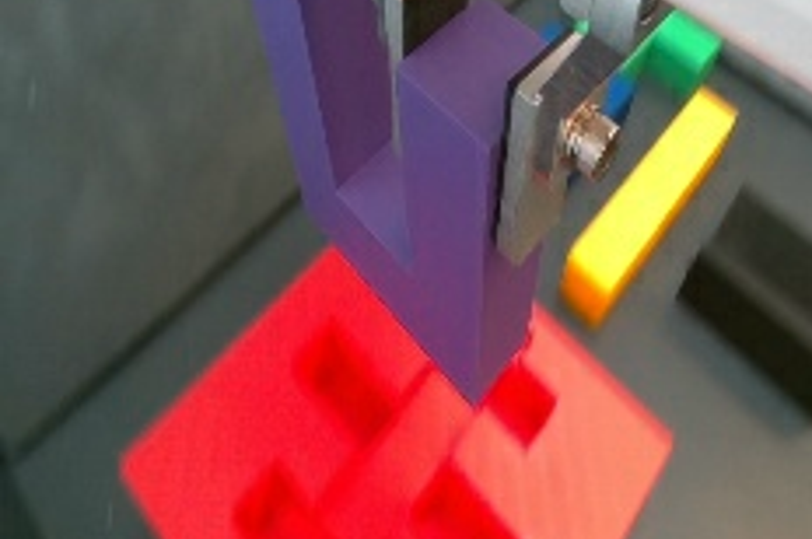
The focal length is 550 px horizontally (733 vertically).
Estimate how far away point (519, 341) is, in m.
0.199
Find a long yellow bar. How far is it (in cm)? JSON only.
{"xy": [614, 246], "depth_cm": 41.0}
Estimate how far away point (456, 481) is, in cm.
33.0
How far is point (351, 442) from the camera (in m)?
0.321
